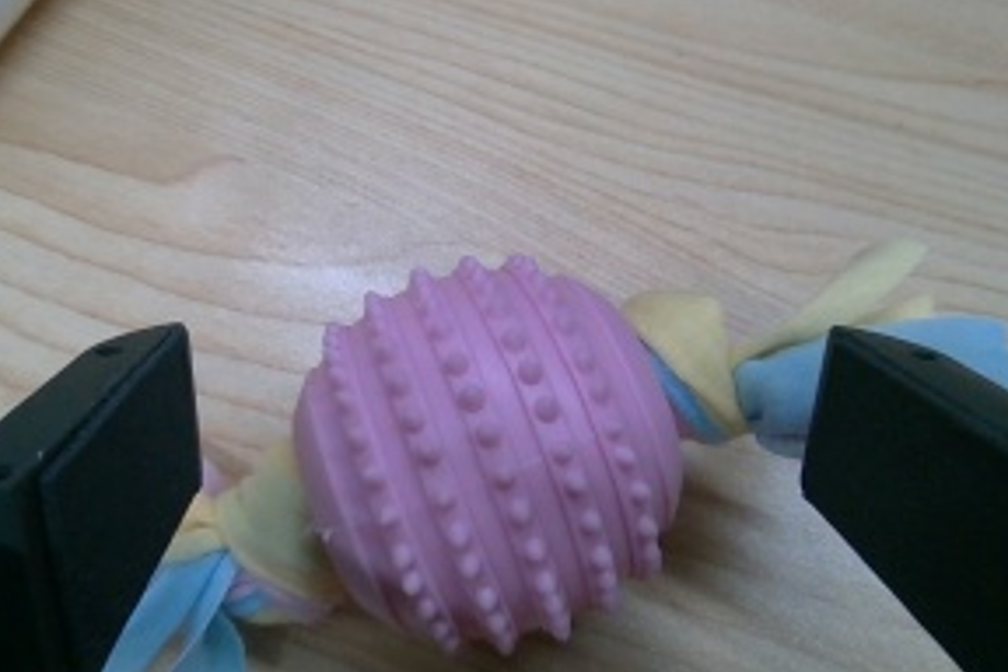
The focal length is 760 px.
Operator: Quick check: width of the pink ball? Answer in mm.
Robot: 48 millimeters
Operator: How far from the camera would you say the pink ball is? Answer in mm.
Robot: 89 millimeters
